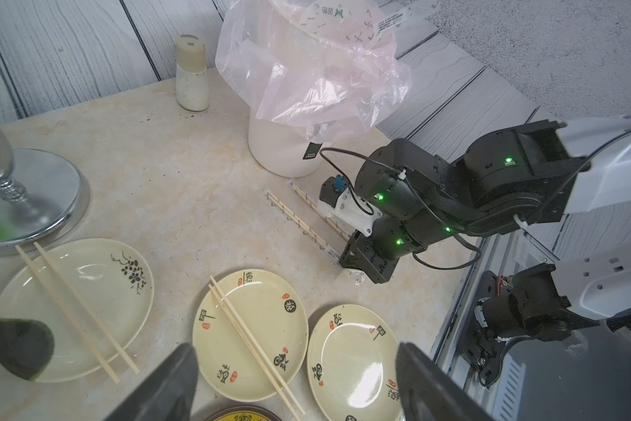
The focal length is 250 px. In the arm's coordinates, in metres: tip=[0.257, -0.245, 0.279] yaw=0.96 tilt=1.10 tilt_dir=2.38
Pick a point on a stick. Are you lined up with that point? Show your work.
Stick: at (25, 257)
Going straight down, the gripper lands at: (229, 384)
Gap right in the picture ~ -0.251 m
Gap up in the picture ~ 0.112 m
Picture right, in the arm's axes = (cos(yaw), sin(yaw)) = (cos(0.96), sin(0.96)) = (0.574, 0.819)
Picture up, in the arm's axes = (-sin(yaw), cos(yaw)) = (-0.819, 0.574)
Move = gap right * picture right + gap up * picture up = -0.251 * (0.574, 0.819) + 0.112 * (-0.819, 0.574) = (-0.236, -0.141) m
Target = tip + move = (0.257, -0.245) + (-0.236, -0.141) = (0.021, -0.386) m
Distance to move = sqrt((-0.236)**2 + (-0.141)**2) = 0.275 m
Lined up (within 0.02 m)? 0.275 >= 0.02, so no
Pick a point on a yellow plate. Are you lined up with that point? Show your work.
Yellow plate: at (352, 342)
Going straight down, the gripper lands at: (229, 384)
Gap right in the picture ~ 0.170 m
Gap up in the picture ~ 0.050 m
Picture right, in the arm's axes = (cos(yaw), sin(yaw)) = (cos(0.96), sin(0.96)) = (0.574, 0.819)
Picture up, in the arm's axes = (-sin(yaw), cos(yaw)) = (-0.819, 0.574)
Move = gap right * picture right + gap up * picture up = 0.170 * (0.574, 0.819) + 0.050 * (-0.819, 0.574) = (0.057, 0.168) m
Target = tip + move = (0.257, -0.245) + (0.057, 0.168) = (0.314, -0.077) m
Distance to move = sqrt(0.057**2 + 0.168**2) = 0.177 m
Lined up (within 0.02 m)? 0.177 >= 0.02, so no
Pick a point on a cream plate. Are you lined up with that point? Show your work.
Cream plate: at (40, 349)
Going straight down, the gripper lands at: (229, 384)
Gap right in the picture ~ -0.203 m
Gap up in the picture ~ 0.027 m
Picture right, in the arm's axes = (cos(yaw), sin(yaw)) = (cos(0.96), sin(0.96)) = (0.574, 0.819)
Picture up, in the arm's axes = (-sin(yaw), cos(yaw)) = (-0.819, 0.574)
Move = gap right * picture right + gap up * picture up = -0.203 * (0.574, 0.819) + 0.027 * (-0.819, 0.574) = (-0.139, -0.151) m
Target = tip + move = (0.257, -0.245) + (-0.139, -0.151) = (0.118, -0.396) m
Distance to move = sqrt((-0.139)**2 + (-0.151)**2) = 0.205 m
Lined up (within 0.02 m)? 0.205 >= 0.02, so no
